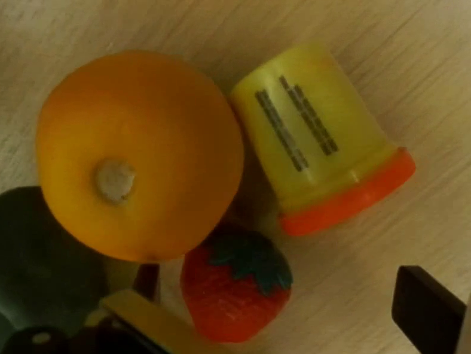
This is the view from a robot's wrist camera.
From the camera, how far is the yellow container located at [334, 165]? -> It's roughly 135 millimetres from the lens.
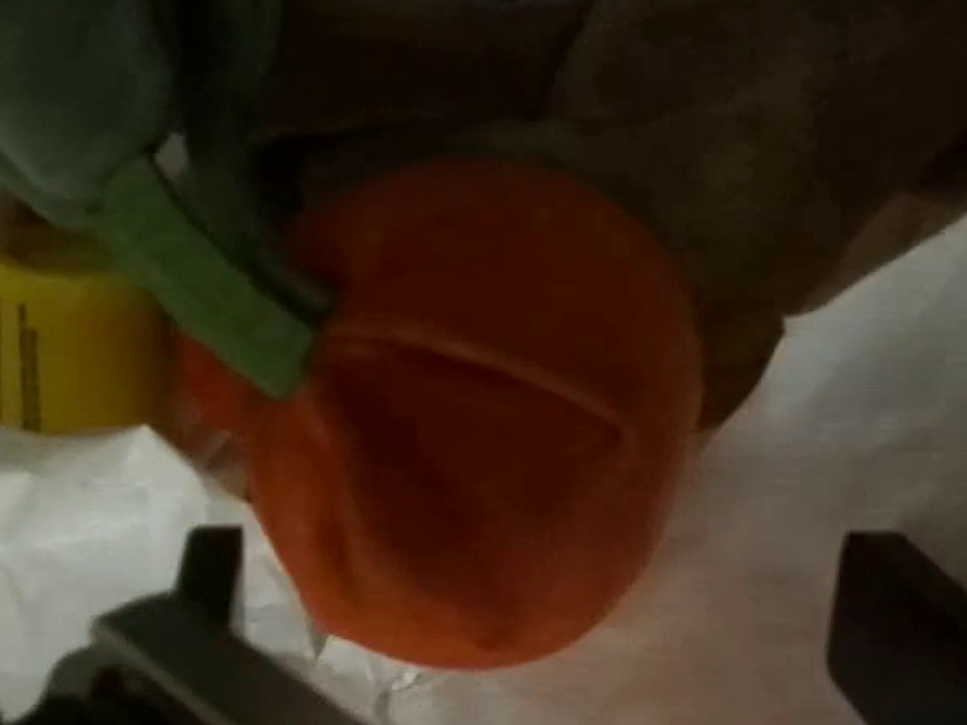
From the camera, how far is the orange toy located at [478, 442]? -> It's roughly 180 millimetres from the lens.
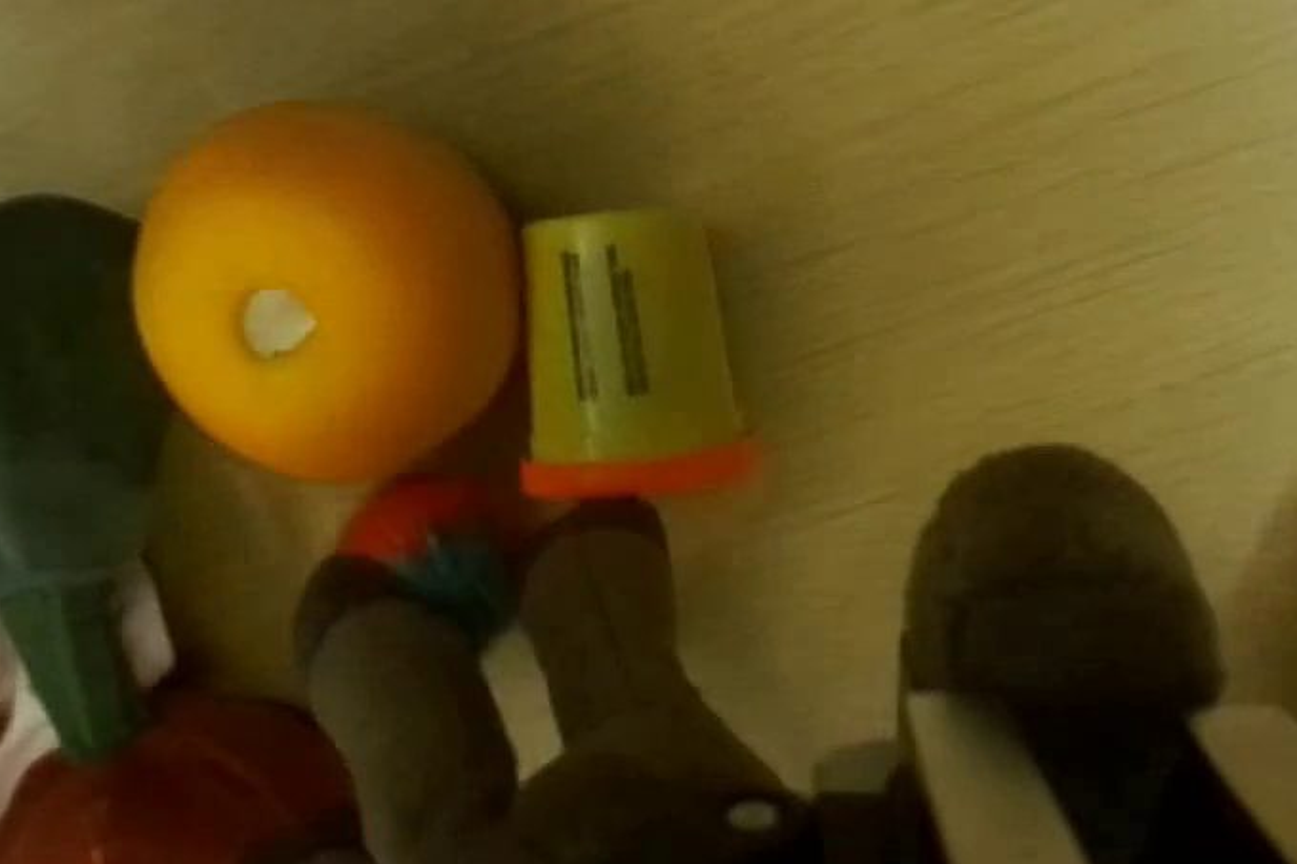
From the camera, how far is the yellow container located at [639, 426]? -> It's roughly 274 millimetres from the lens.
